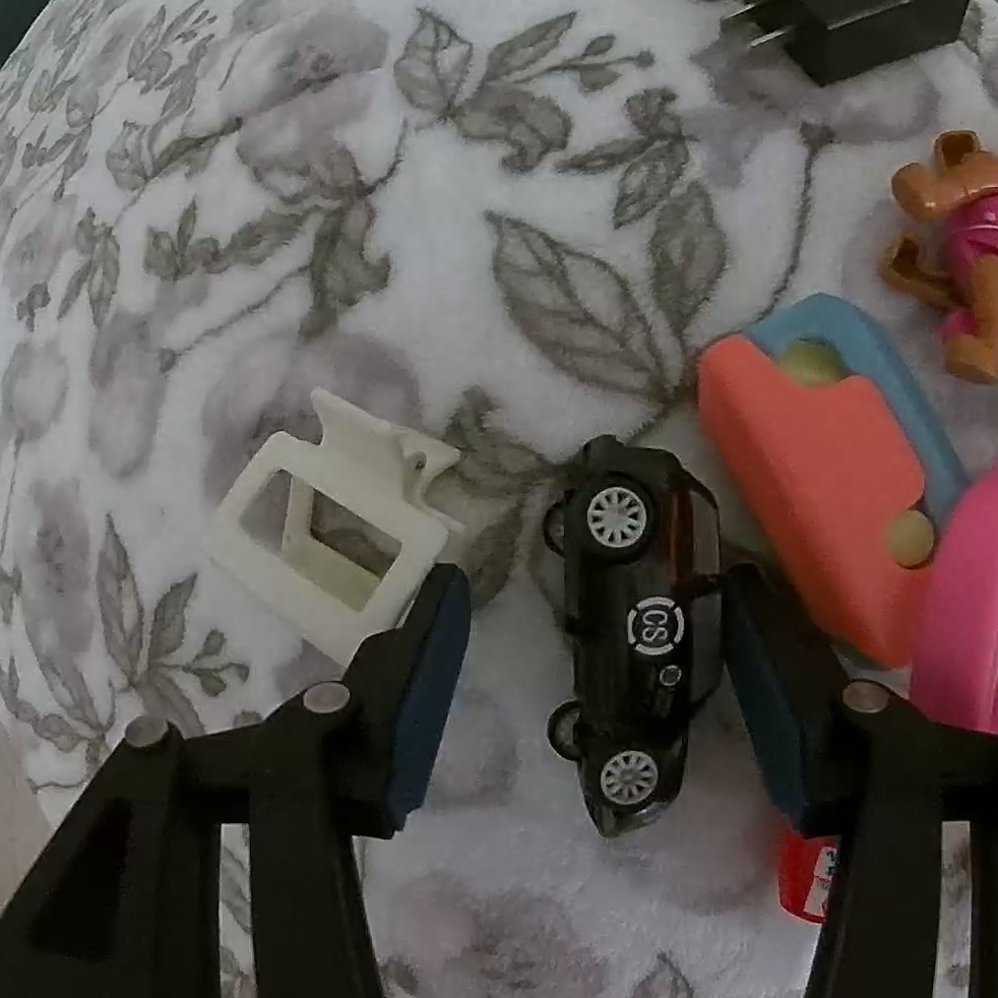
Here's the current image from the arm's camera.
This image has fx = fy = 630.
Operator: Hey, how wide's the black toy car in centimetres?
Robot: Something like 2.6 cm.
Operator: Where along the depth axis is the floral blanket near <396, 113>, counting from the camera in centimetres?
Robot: I'd say 16.2 cm.
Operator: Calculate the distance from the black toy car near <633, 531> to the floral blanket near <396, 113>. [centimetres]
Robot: Around 14.0 cm.
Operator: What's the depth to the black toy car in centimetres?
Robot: It's 10.0 cm away.
